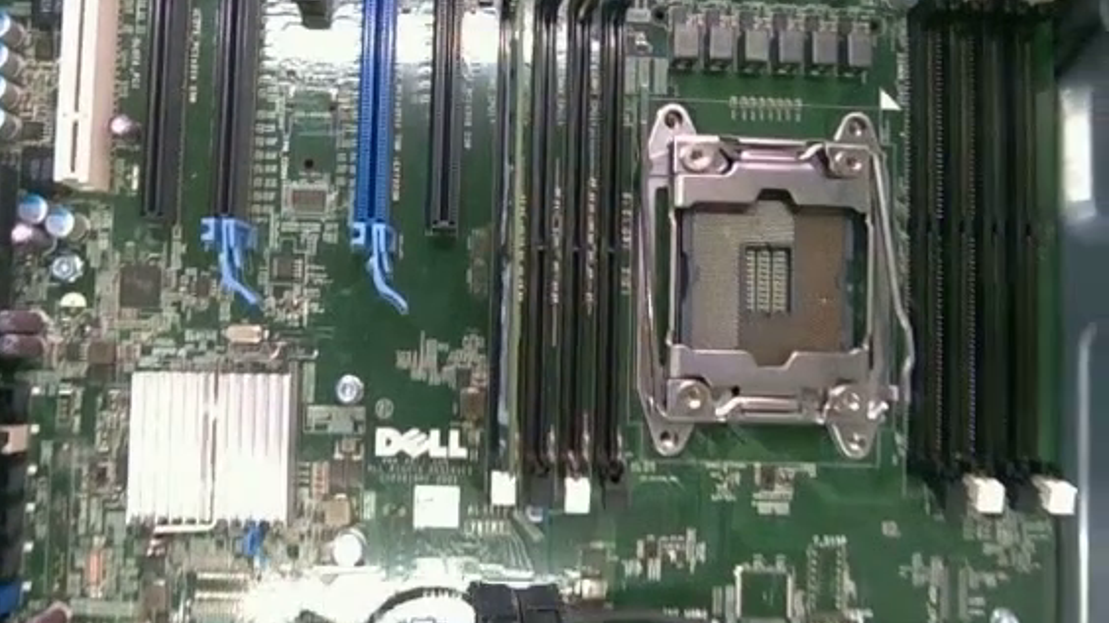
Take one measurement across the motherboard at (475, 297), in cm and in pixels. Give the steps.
True span: about 30.8 cm
Opposite edges: (15, 298), (1055, 296)
Apparent span = sqrt((1055 - 15)^2 + (298 - 296)^2) = 1040 px
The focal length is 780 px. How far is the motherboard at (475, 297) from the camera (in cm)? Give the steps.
Distance from the camera = focal length * true span / apparent span = 780 * 30.8 / 1040 = 23.1 cm
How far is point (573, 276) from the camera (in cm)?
22.6
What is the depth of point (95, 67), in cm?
21.3
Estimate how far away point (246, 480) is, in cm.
21.5
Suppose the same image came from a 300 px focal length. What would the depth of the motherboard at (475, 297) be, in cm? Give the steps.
Distance from the camera = focal length * true span / apparent span = 300 * 30.8 / 1040 = 8.9 cm
